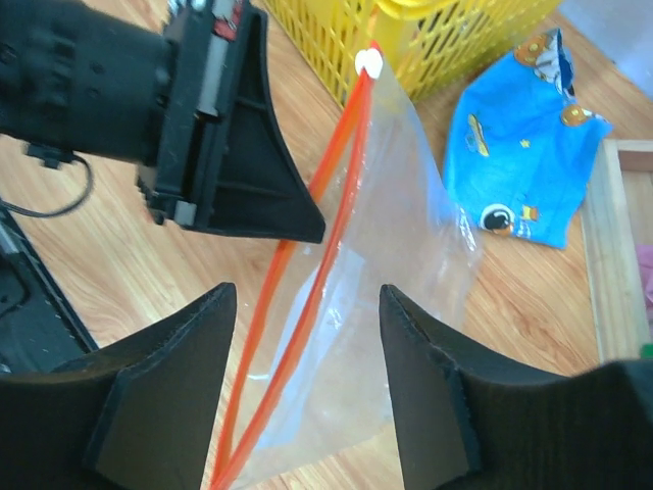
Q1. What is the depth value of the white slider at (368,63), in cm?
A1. 22.9 cm

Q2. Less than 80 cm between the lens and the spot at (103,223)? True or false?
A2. true

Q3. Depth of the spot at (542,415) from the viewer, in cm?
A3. 4.6 cm

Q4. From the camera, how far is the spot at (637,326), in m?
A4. 0.383 m

